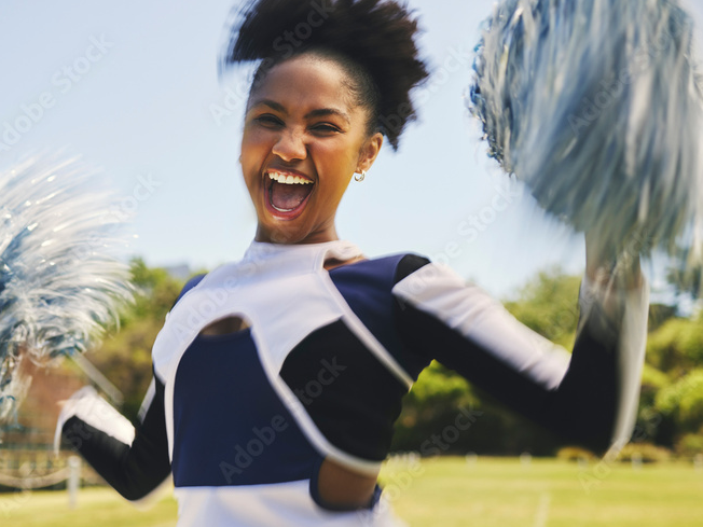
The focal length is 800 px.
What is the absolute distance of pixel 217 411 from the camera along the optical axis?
1.25 m

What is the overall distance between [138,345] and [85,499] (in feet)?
52.1

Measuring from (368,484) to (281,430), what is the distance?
15 centimetres

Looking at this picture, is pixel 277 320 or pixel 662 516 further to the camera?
pixel 662 516

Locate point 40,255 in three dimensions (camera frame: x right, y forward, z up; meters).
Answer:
(-0.67, 1.70, 0.02)

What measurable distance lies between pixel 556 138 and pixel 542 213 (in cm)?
10

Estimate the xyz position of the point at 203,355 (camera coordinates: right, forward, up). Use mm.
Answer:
(-244, 1307, -151)

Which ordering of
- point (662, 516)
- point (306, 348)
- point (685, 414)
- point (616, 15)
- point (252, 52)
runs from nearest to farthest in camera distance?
point (616, 15)
point (306, 348)
point (252, 52)
point (662, 516)
point (685, 414)

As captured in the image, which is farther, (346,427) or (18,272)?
(18,272)

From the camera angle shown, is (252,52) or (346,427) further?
(252,52)

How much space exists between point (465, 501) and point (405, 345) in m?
17.3

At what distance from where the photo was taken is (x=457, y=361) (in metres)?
1.16

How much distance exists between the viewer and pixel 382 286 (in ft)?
4.02

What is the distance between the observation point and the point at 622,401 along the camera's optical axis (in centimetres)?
105

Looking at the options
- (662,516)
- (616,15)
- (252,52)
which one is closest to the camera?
(616,15)

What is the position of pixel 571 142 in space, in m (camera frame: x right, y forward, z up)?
(0.28, 1.02, 0.15)

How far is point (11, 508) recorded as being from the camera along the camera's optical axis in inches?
585

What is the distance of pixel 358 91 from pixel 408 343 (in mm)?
496

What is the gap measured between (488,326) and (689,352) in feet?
167

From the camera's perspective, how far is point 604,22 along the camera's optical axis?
1023 millimetres

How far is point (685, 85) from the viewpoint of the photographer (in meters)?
1.02

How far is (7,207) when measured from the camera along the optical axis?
1706mm

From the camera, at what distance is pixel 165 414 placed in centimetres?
146
